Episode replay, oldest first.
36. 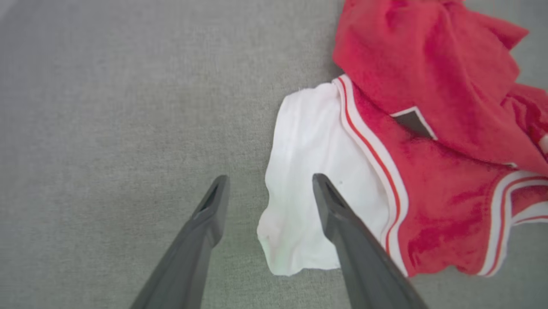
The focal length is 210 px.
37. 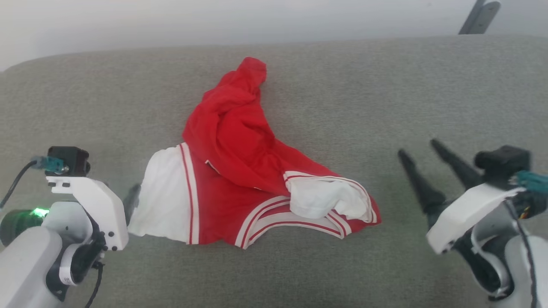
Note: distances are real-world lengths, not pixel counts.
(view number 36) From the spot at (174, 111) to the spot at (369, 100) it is 0.17 metres.
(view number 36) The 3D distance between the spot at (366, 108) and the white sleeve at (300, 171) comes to 0.08 metres.
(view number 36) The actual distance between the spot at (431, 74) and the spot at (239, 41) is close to 0.17 metres.
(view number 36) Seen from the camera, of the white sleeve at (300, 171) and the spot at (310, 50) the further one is the spot at (310, 50).
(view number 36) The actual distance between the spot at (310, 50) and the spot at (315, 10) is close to 0.05 metres.
